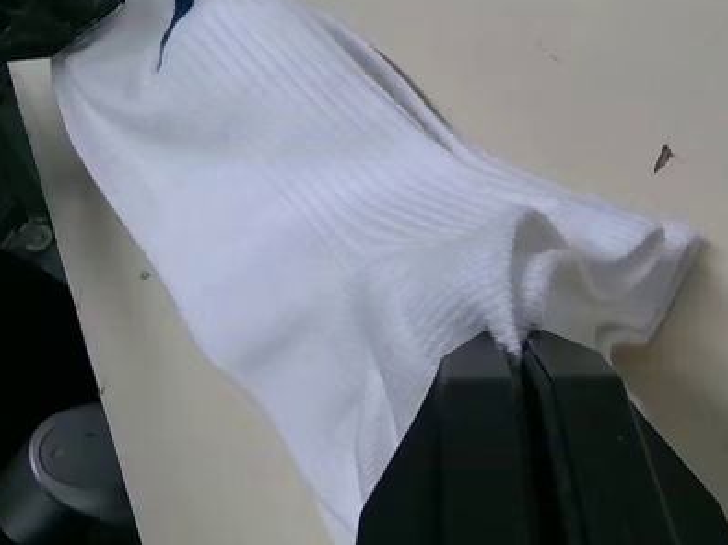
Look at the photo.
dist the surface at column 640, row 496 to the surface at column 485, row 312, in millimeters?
38 mm.
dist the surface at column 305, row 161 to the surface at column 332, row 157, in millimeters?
8 mm.
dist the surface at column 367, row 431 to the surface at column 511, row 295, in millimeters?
59 mm.
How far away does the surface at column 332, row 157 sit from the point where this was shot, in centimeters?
19.1 cm.
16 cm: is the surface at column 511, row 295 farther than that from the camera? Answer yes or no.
No.
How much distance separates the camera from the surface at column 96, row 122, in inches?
9.3 in.
